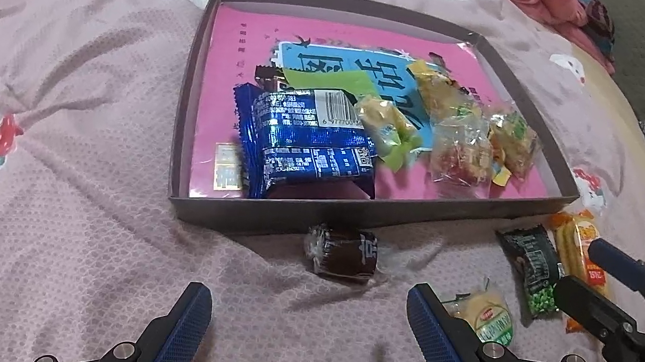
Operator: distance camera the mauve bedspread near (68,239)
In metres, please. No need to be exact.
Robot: 0.12 m
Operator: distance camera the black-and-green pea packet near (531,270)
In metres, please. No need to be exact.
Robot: 0.16 m
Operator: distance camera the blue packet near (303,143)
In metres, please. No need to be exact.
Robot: 0.14 m
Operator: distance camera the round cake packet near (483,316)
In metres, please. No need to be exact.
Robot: 0.13 m
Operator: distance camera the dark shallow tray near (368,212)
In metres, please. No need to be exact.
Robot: 0.15 m
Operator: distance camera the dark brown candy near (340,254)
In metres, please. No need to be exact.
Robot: 0.14 m
